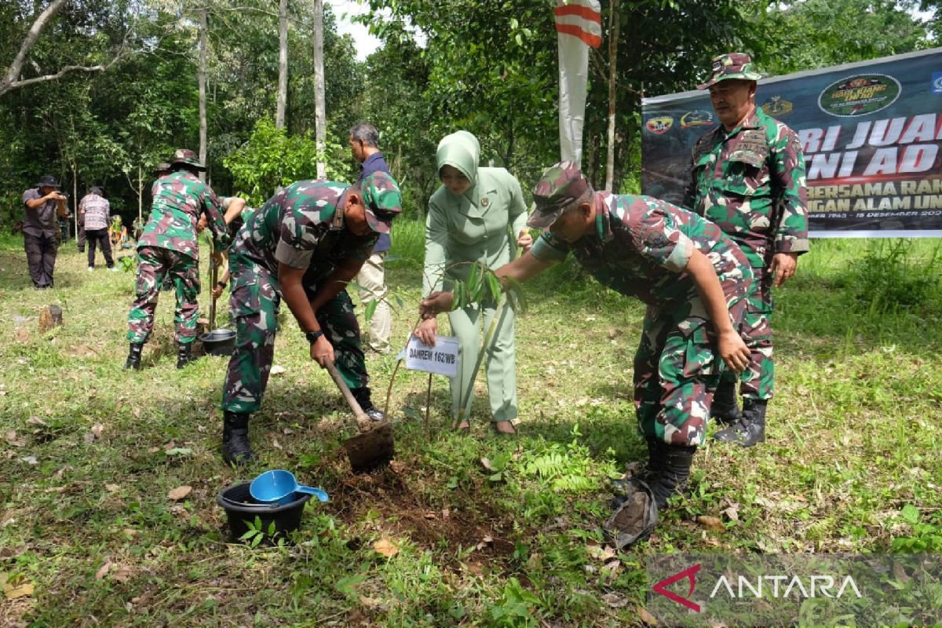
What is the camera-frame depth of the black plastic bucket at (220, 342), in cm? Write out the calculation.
Edges: (200, 339), (235, 339)
Actual size across the line of sight ≈ 30.6 cm
Size in the image = 235 - 200 = 35 px
Focal length ≈ 630 px
Depth = focal length · actual size / size in the image = 630 · 30.6 / 35 = 550.8 cm
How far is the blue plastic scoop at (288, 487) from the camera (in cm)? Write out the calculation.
Edges: (249, 492), (325, 491)
Actual size across the line of sight ≈ 32.3 cm
Size in the image = √((325 - 249)² + (492 - 491)²) = 76 px
Depth = focal length · actual size / size in the image = 630 · 32.3 / 76 = 267.8 cm
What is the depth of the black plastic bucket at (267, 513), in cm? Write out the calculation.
Edges: (219, 505), (310, 496)
Actual size across the line of sight ≈ 37.2 cm
Size in the image = √((310 - 219)² + (505 - 496)²) = 91 px
Depth = focal length · actual size / size in the image = 630 · 37.2 / 91 = 257.5 cm
